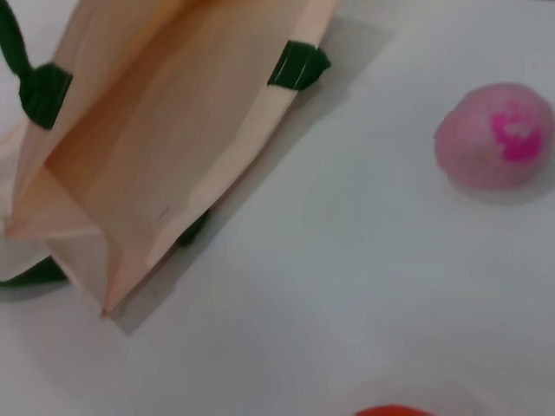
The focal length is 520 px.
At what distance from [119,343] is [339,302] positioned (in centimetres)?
15.6

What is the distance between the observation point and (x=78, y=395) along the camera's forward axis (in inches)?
13.83

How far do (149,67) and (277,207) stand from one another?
161mm

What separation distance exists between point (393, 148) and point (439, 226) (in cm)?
7.4

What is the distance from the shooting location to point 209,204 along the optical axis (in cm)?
38.6

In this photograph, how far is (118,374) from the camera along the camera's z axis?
1.146ft

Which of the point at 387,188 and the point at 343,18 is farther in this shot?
the point at 343,18

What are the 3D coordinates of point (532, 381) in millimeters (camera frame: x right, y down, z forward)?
(125, 87, 266)

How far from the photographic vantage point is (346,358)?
0.30m

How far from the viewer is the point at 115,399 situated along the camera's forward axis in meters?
0.34

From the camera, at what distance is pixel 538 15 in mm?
400

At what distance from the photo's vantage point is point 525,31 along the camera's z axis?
1.299ft

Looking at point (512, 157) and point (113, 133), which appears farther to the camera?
point (113, 133)

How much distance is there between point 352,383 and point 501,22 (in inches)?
11.73

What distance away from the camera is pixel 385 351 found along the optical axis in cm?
29.9

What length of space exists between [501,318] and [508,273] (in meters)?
0.03

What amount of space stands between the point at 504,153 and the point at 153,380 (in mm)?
254

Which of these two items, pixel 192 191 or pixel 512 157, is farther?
pixel 192 191

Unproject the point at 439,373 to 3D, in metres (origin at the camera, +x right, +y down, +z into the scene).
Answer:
(0.083, 0.088, 0.283)

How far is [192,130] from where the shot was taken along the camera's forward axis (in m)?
0.41

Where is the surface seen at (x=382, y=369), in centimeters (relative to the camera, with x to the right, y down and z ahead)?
(5.5, 8.9, 29.4)
